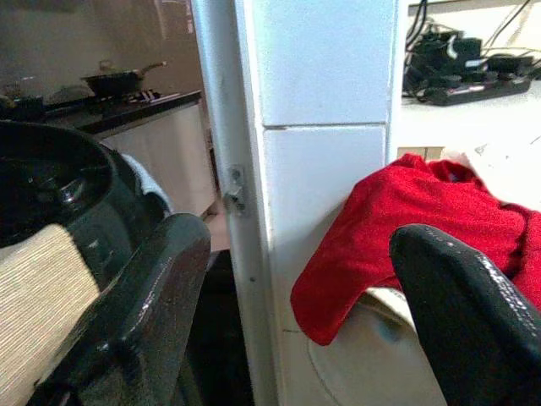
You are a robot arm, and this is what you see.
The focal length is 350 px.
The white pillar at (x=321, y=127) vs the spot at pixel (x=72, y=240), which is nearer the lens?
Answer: the spot at pixel (x=72, y=240)
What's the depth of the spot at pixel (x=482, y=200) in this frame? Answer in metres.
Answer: approx. 0.303 m
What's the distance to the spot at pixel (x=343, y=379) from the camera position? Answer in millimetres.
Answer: approx. 327 mm
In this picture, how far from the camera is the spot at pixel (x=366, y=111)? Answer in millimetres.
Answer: approx. 343 mm
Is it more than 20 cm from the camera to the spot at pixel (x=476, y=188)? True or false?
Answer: true
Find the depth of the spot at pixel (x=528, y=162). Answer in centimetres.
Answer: approx. 36.0 cm
